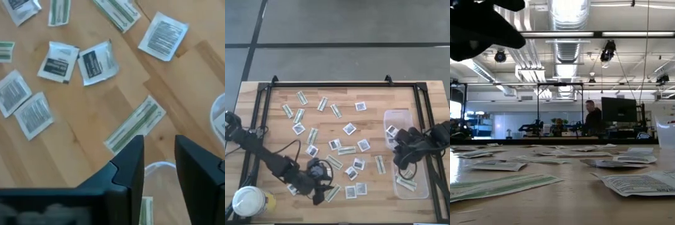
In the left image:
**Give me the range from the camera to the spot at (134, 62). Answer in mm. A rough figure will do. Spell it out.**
two hundred seventy-seven millimetres

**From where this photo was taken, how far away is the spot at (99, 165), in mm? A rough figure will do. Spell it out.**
two hundred seventy-eight millimetres

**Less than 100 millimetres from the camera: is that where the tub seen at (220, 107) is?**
no

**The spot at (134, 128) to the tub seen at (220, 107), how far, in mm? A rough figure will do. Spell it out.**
one hundred eleven millimetres

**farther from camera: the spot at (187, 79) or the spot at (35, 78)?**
the spot at (35, 78)

